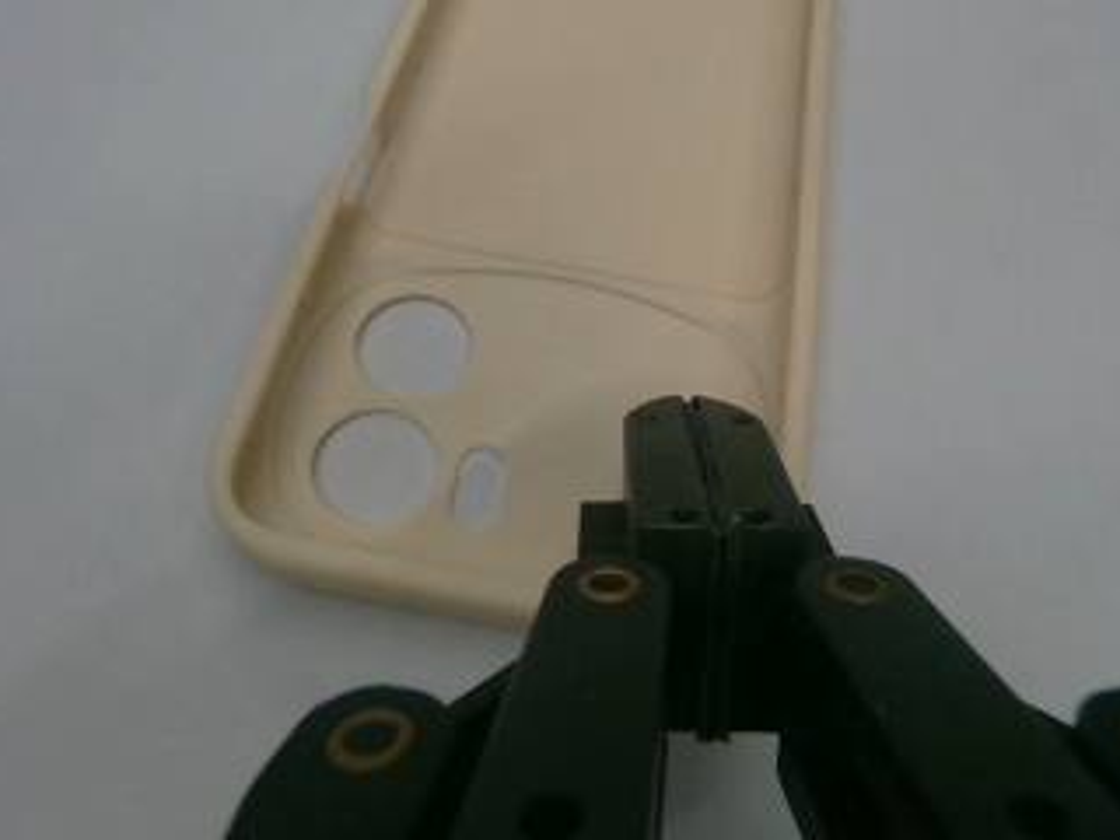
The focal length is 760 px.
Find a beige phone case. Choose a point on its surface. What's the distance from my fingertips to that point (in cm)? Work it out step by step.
Where the fingertips would meet: pixel (675, 470), depth ≈ 11.4 cm
Beige phone case: pixel (568, 201), depth ≈ 13.6 cm
Forward = object depth − fingertip depth = 13.6 − 11.4 = 2.2 cm
Right of the fingertips ≈ -1.7 cm
Down from the fingertips ≈ -4.7 cm
Total distance = √(forward² + right² + down²) = √(2.2² + (-1.7)² + (-4.7)²) = 5.5 cm
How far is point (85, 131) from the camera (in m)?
0.14
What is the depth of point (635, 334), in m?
0.12
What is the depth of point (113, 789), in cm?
9.3
